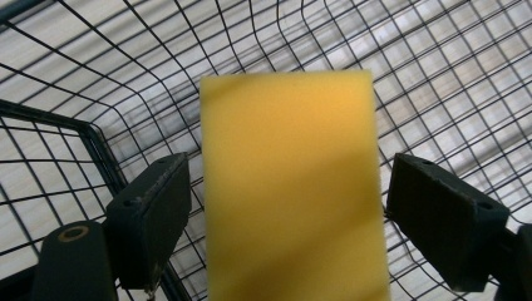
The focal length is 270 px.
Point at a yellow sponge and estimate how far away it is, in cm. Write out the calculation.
Location: (296, 248)
Opposite edges: (206, 192), (378, 184)
Size in pixels = √((378 - 206)² + (192 - 184)²) = 172 px
Real size ≈ 5.9 cm
Depth = focal length × real size / size in pixels = 270 × 5.9 / 172 = 9.3 cm
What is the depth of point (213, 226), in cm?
10.1
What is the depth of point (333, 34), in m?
0.139
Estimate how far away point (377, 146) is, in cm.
10.5
